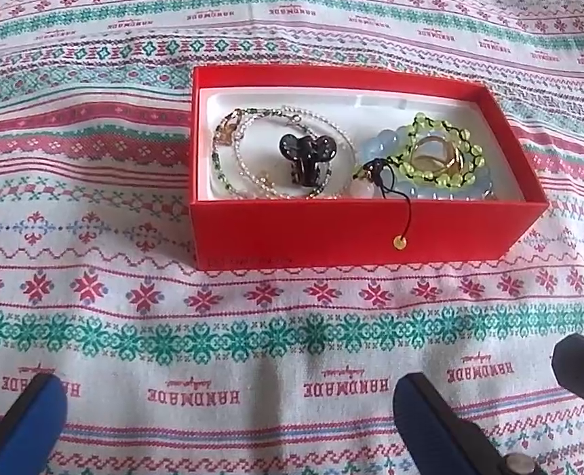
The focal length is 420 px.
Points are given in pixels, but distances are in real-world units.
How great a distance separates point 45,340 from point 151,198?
0.10 meters

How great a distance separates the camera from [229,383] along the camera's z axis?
0.572ft

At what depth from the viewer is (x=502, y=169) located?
0.22m

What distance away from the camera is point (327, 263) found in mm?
213

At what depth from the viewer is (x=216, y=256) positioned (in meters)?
0.20

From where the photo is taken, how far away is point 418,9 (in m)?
0.37

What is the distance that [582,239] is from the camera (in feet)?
0.82

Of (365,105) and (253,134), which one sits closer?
(253,134)

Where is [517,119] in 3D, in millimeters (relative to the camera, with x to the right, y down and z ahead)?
(191, -99, 304)

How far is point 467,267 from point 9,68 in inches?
13.50

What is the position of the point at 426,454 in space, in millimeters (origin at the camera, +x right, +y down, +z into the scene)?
(36, 53, 90)

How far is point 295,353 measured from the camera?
0.603ft

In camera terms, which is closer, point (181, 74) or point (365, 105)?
point (365, 105)

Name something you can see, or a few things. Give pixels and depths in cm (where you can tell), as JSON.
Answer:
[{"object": "small gold disc", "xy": [399, 242], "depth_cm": 19.9}, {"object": "red jewelry box", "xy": [354, 237], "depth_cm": 19.4}, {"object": "green bead bracelet", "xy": [445, 153]}]

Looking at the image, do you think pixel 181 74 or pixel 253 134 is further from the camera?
pixel 181 74

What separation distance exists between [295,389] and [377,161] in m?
0.11

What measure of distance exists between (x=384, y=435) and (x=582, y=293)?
0.17m

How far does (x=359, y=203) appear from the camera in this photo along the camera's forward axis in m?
0.17
